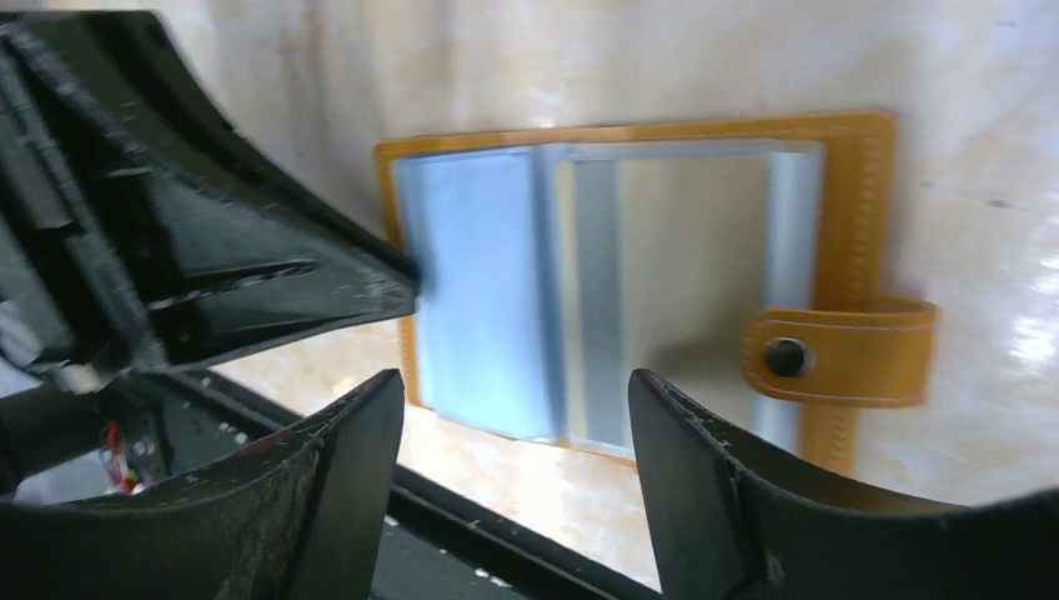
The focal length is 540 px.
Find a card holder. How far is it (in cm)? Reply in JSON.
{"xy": [567, 290], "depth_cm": 17.1}
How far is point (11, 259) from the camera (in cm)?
13.8
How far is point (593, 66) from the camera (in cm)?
14.7
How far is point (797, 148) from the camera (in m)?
0.125
